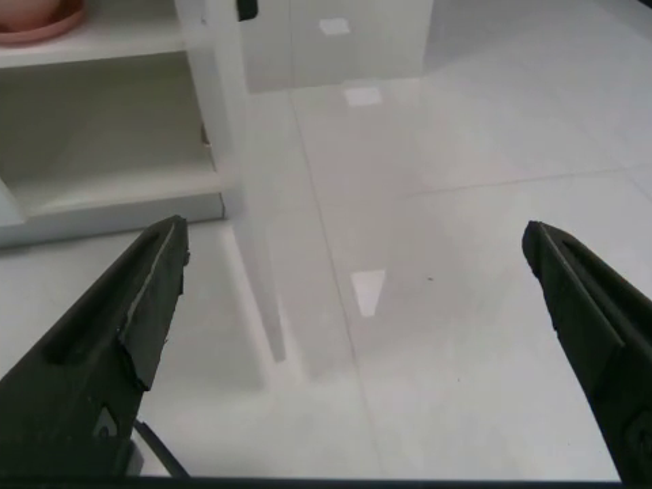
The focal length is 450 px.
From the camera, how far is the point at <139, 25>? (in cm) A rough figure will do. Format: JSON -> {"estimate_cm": 68}
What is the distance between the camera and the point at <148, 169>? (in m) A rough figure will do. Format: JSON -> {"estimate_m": 0.89}
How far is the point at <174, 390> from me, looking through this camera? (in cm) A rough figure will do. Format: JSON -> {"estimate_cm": 74}
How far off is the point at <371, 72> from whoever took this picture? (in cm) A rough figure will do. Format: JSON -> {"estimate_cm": 135}
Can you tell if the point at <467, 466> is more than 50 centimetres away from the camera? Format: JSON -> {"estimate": true}
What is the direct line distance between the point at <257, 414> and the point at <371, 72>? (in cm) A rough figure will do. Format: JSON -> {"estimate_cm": 106}
